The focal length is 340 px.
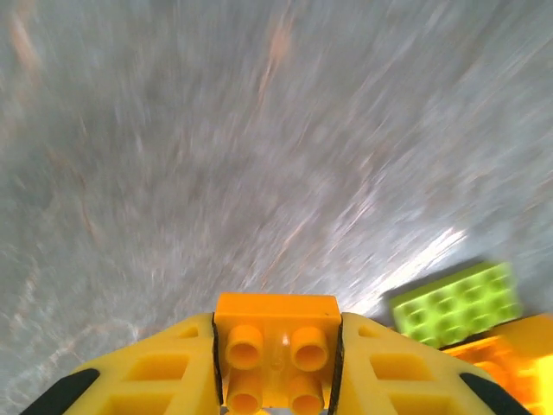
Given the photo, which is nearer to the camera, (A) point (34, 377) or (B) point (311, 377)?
(B) point (311, 377)

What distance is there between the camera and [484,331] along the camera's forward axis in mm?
183

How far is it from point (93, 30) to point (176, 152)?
0.210 ft

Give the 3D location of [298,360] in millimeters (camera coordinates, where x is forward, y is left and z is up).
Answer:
(82, -6, -37)

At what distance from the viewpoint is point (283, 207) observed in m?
0.169

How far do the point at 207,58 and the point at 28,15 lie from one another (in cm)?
7.8

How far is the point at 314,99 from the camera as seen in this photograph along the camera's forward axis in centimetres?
16.6

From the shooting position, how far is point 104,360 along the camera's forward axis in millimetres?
66

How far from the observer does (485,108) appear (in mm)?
178

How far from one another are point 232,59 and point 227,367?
0.436 feet

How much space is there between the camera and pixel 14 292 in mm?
156

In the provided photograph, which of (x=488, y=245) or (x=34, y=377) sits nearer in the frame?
(x=34, y=377)

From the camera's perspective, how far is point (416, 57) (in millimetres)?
171

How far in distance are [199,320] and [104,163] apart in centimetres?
10.4

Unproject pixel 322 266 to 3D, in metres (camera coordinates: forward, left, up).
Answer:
(0.174, -0.026, -0.030)

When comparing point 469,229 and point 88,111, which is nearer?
point 88,111

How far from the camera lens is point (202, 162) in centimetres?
16.2

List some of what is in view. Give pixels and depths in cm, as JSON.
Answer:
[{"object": "green flat brick", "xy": [456, 302], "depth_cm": 17.5}, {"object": "orange lego", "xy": [277, 313], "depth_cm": 8.6}]
